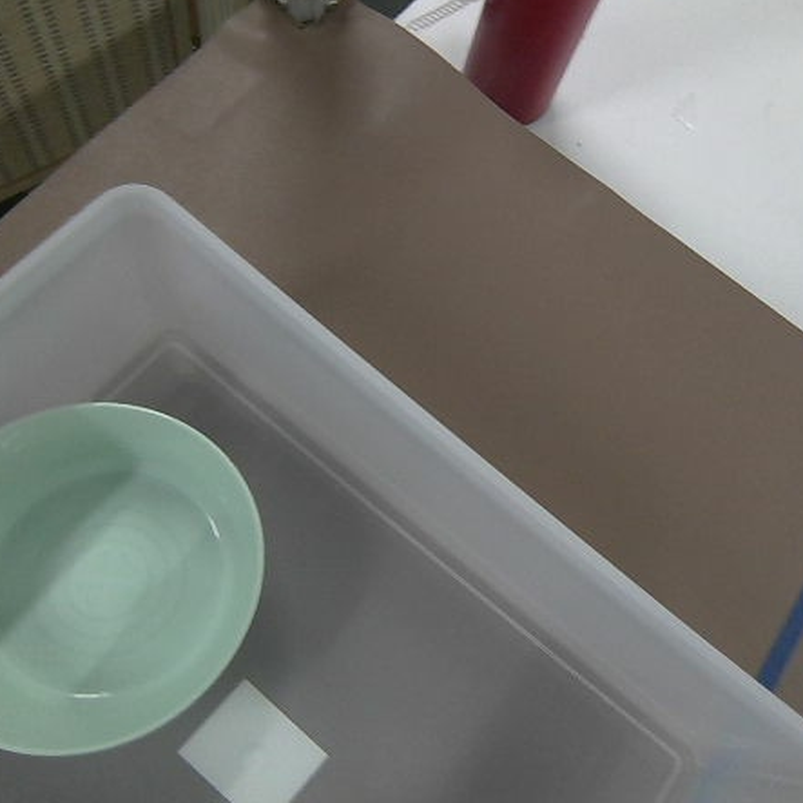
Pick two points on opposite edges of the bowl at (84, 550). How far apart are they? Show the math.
Actual size ≈ 12.2 cm
Edges: (81, 405), (81, 753)
Apparent size = 753 − 405 = 348 px
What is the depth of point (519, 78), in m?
0.528
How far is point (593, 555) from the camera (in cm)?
27.6
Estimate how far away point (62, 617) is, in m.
0.327
